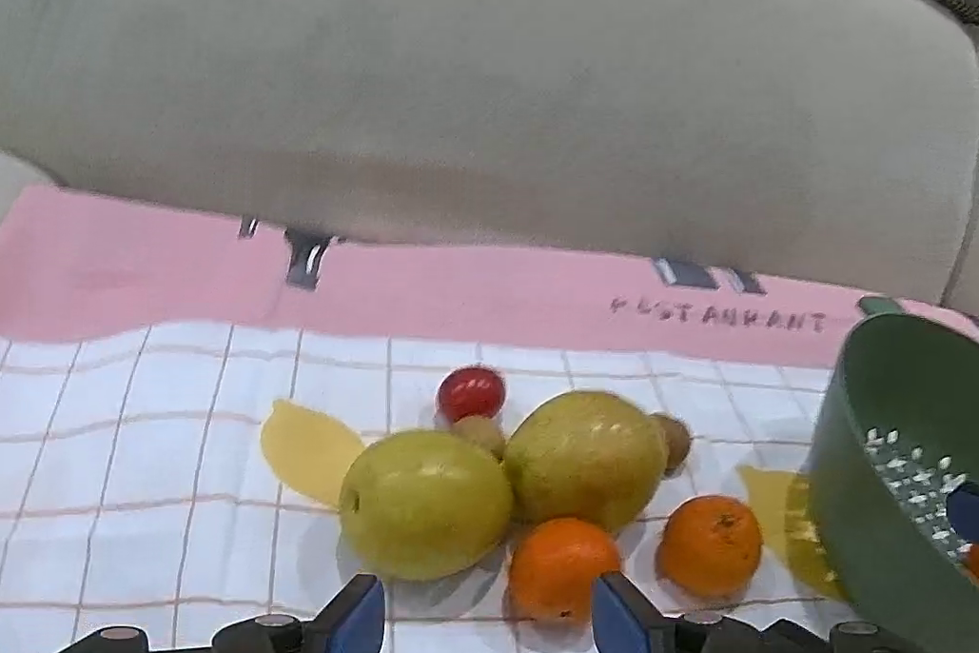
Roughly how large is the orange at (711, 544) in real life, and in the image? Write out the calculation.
True size ≈ 4.4 cm
Endpoints: (695, 595), (728, 496)
Size in the image = √((728 − 695)² + (595 − 496)²) = 104 px
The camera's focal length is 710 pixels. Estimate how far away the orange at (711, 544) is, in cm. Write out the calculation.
Distance = focal length × true size / size in the image = 710 × 4.4 / 104 = 30.0 cm
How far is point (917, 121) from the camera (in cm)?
48.5
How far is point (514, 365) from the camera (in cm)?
38.6
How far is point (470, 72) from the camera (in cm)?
44.3
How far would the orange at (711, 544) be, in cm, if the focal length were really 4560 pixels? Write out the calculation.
Distance = focal length × true size / size in the image = 4560 × 4.4 / 104 = 192.9 cm
